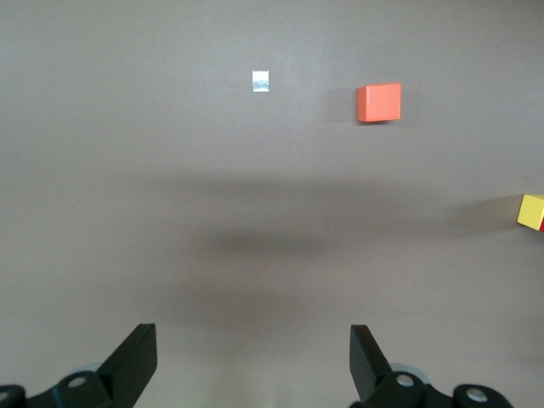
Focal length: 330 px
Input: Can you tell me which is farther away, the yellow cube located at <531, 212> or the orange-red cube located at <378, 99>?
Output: the yellow cube
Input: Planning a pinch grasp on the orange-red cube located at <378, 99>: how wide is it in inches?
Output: around 2.4 in
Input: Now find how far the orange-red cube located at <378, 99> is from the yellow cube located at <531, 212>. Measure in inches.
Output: around 12.8 in
